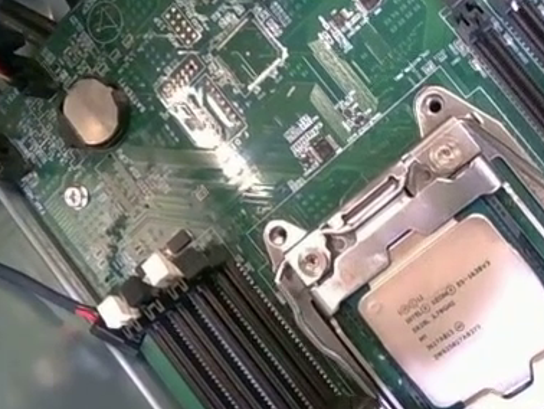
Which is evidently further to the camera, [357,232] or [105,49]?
[105,49]

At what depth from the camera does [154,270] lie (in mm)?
159

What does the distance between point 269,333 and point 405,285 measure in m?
0.045

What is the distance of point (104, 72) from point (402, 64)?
0.092 meters

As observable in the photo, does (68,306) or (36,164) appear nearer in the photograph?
(68,306)

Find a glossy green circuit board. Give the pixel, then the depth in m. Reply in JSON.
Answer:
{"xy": [134, 205], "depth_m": 0.182}

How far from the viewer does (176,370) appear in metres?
0.177

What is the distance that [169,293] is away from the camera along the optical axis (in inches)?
6.48

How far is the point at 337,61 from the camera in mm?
158

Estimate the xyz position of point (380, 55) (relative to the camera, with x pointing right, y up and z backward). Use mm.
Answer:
(29, 40, -155)

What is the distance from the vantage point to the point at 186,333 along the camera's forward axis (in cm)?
17.5

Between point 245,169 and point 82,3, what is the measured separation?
0.074 metres

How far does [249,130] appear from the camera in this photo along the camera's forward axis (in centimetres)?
16.8

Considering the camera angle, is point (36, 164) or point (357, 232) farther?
point (36, 164)

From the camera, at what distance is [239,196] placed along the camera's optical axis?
170 millimetres

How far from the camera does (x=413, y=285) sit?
5.78 inches

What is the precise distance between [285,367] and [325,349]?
0.014 meters

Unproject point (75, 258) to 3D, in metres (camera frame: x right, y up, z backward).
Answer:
(-0.065, -0.018, -0.191)
